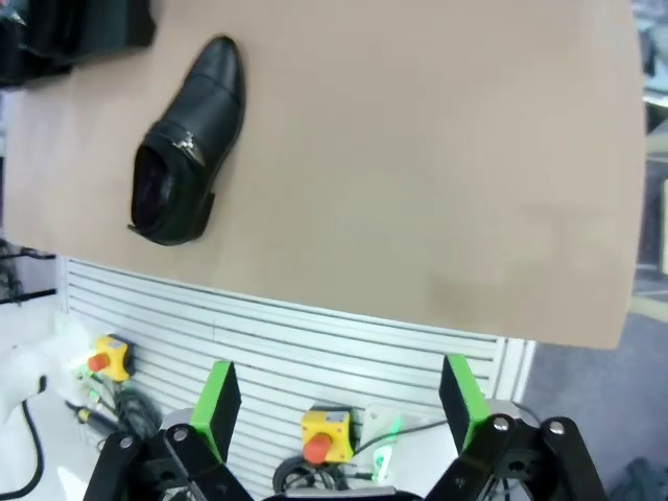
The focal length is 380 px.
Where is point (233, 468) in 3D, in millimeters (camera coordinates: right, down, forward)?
(-214, 440, 691)

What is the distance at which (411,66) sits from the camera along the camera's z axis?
0.380 meters

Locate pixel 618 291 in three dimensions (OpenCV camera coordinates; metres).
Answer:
(0.318, 0.038, 0.342)

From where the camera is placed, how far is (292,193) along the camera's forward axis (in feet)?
1.433

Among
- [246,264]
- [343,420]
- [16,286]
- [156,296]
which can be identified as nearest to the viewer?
[246,264]

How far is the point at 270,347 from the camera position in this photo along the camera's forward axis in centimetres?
62.6

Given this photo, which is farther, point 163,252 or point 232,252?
point 163,252

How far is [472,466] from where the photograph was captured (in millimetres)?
77

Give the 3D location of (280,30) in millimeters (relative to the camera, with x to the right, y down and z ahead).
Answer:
(-70, -288, 418)

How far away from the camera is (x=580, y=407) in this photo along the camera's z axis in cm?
113.8

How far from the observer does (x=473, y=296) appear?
392 millimetres

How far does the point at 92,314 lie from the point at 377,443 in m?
0.695

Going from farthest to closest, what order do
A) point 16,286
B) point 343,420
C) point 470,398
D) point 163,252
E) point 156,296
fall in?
point 16,286, point 156,296, point 343,420, point 163,252, point 470,398

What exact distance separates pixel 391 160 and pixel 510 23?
22.0 centimetres

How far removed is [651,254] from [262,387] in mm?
1348

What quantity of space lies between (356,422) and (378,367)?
0.108 meters

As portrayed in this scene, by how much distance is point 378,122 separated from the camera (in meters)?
0.399

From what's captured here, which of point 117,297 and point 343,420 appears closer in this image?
point 343,420

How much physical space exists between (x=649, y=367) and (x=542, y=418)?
48.4cm

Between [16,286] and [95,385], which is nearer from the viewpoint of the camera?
[95,385]

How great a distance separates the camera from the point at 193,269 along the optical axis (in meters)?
0.491

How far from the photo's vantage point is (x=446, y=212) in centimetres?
39.1

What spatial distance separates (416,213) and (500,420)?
1.063ft
